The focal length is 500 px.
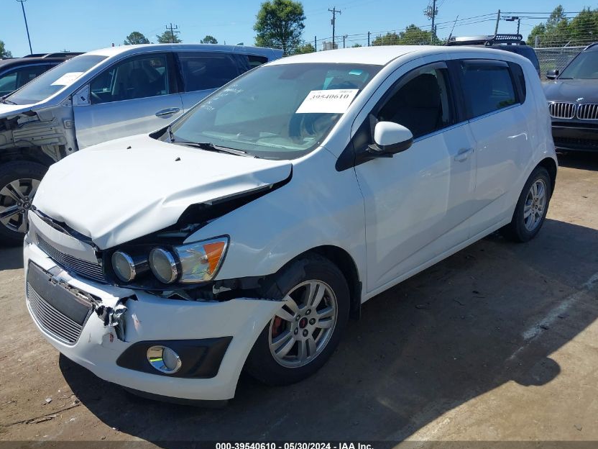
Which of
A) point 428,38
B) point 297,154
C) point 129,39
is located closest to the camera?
point 297,154

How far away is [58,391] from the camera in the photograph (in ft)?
9.62

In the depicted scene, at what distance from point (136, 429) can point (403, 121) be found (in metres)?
2.48

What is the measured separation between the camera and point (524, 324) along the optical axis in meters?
3.59

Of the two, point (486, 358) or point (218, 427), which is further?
point (486, 358)

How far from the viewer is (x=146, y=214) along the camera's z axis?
95.3 inches

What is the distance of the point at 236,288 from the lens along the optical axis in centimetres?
242

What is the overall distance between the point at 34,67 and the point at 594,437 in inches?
368

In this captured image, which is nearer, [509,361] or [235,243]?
[235,243]

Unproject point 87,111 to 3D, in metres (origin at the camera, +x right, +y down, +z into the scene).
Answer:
(-2.35, -1.26, 5.57)

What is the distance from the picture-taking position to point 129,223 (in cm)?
241

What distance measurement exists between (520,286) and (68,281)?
343 cm

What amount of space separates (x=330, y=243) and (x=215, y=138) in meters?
1.21

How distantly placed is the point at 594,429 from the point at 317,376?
1.48 metres

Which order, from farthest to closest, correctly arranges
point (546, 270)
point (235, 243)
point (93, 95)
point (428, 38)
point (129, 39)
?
1. point (129, 39)
2. point (428, 38)
3. point (93, 95)
4. point (546, 270)
5. point (235, 243)

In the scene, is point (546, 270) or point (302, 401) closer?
point (302, 401)

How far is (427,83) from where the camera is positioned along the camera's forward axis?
3631mm

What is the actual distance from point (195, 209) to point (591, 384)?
2.48 m

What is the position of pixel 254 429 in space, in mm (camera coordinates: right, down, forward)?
(-234, 1067, 2608)

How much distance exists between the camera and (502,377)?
3.01 m

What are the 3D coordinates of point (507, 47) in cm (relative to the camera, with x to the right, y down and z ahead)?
(472, -400, 1140)

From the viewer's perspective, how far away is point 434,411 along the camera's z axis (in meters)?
2.73

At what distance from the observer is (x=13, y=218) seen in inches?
211
